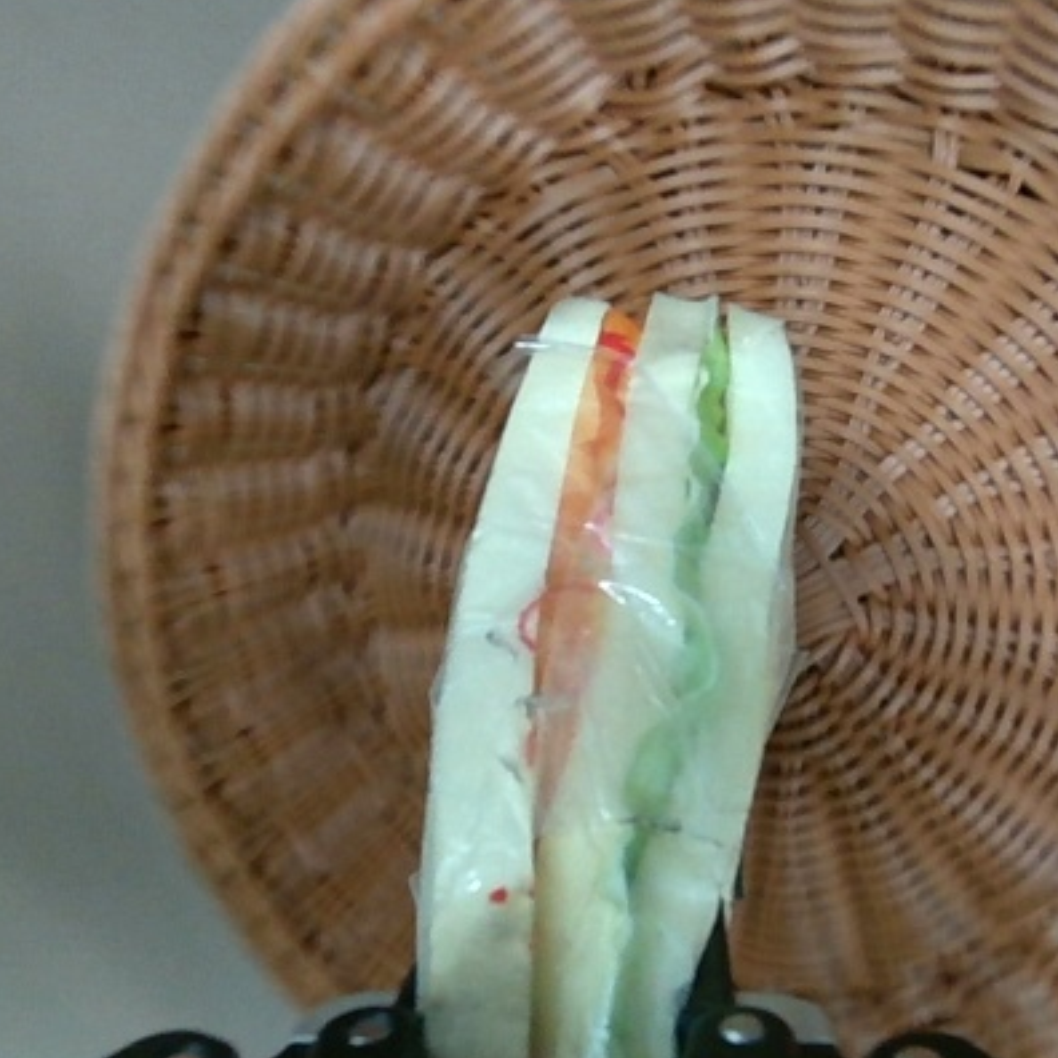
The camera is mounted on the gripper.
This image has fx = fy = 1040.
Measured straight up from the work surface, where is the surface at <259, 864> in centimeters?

5.4 cm.

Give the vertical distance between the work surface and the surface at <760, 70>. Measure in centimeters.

1.9 cm.

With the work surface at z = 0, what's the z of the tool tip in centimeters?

11.4 cm.

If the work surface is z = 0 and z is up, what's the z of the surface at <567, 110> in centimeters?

2.2 cm.

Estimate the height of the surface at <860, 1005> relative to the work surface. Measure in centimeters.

1.8 cm.

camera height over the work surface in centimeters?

25.6 cm.

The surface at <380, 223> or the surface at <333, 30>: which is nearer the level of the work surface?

The surface at <380, 223>.

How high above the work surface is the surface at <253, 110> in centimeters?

5.9 cm.

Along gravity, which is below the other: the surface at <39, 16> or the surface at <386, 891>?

The surface at <39, 16>.

